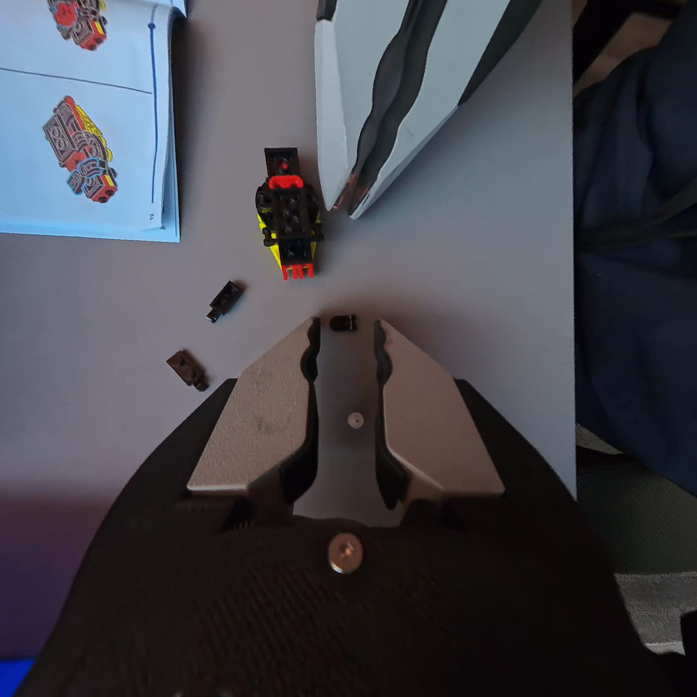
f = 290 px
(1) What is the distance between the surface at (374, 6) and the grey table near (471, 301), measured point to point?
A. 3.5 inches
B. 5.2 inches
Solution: B.
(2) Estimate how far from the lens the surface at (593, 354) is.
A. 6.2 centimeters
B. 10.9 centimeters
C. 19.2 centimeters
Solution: C.
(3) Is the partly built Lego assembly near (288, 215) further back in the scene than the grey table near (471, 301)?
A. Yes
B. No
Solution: B.
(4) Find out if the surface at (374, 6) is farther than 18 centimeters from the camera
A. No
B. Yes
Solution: A.
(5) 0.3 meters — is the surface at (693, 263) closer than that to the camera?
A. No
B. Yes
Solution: B.
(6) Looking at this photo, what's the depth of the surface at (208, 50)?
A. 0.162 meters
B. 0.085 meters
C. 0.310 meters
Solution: A.
